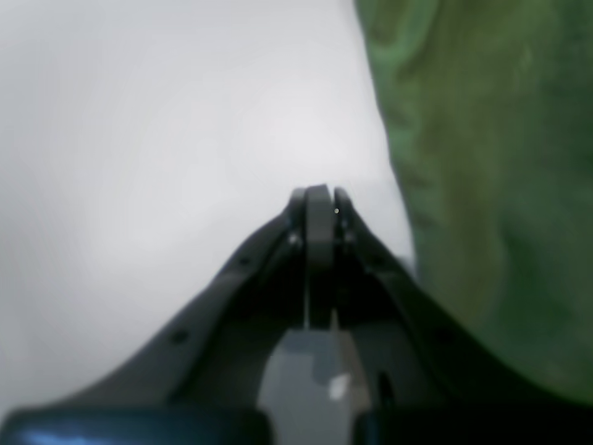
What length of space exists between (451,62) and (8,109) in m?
0.18

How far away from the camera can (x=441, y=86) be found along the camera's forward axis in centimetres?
13.2

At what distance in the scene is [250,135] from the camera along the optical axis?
0.14 meters

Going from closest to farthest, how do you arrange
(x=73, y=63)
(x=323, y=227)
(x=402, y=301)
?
(x=402, y=301) < (x=323, y=227) < (x=73, y=63)

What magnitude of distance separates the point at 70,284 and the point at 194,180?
0.243 feet

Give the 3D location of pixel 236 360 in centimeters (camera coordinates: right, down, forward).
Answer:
(-1.3, 3.0, 7.2)

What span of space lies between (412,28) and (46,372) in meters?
0.22

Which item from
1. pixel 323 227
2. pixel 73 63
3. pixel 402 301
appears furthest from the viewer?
pixel 73 63

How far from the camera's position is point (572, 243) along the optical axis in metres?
0.13

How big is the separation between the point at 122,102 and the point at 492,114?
0.15 m

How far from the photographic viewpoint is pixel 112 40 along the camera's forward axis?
0.14m

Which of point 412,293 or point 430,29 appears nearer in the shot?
point 412,293

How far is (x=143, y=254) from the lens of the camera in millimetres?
151

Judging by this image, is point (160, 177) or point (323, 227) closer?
point (323, 227)

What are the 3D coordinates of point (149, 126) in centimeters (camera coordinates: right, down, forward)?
(-6.0, -3.9, 14.2)

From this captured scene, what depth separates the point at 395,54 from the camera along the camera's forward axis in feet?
0.43

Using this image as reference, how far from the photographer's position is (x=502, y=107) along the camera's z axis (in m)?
0.13

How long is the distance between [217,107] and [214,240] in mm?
55

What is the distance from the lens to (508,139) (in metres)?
0.13

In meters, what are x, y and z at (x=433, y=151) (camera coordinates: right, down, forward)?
(0.055, -0.028, 0.131)

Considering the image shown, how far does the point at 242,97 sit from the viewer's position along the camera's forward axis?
0.14m

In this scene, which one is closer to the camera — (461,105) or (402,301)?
(402,301)

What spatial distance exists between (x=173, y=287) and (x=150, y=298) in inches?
0.46
